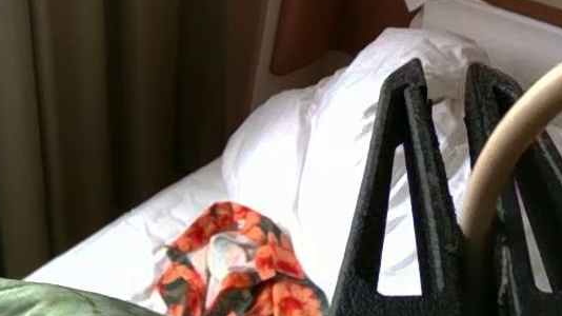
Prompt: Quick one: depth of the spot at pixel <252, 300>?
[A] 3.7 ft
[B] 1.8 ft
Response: A

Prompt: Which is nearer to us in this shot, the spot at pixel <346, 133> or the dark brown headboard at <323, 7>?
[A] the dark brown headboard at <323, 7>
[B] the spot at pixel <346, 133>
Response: B

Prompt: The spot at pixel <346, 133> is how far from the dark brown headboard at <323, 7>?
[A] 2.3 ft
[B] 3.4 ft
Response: A

